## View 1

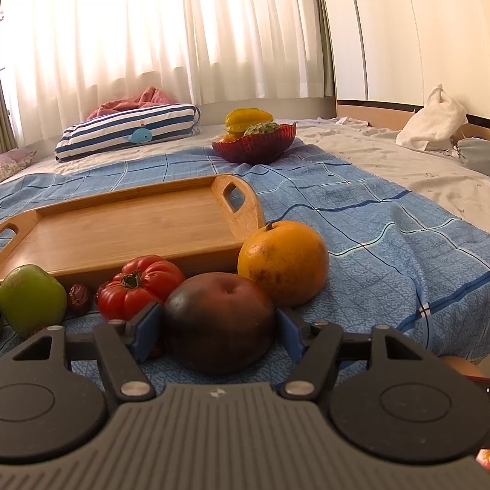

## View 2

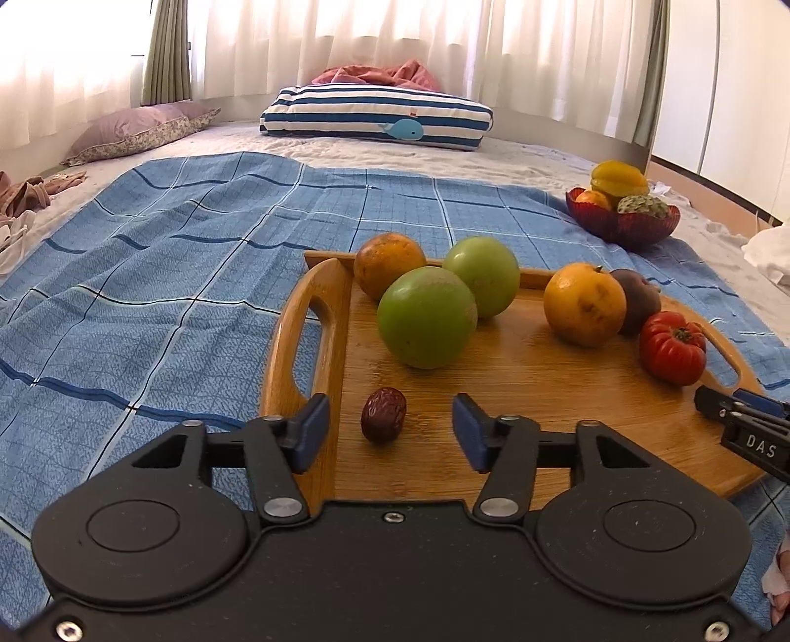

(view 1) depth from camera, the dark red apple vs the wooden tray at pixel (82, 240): closer
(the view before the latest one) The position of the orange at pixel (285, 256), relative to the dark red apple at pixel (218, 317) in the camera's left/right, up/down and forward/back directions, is 4.1 centimeters to the right, 2.4 centimeters up and 5.0 centimeters forward.
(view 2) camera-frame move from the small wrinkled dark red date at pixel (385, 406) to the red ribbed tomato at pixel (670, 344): 20.4 centimeters to the right, 2.1 centimeters up and 3.9 centimeters forward
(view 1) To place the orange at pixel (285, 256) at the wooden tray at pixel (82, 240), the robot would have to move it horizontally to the left in the image.
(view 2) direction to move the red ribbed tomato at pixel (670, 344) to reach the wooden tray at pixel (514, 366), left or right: left
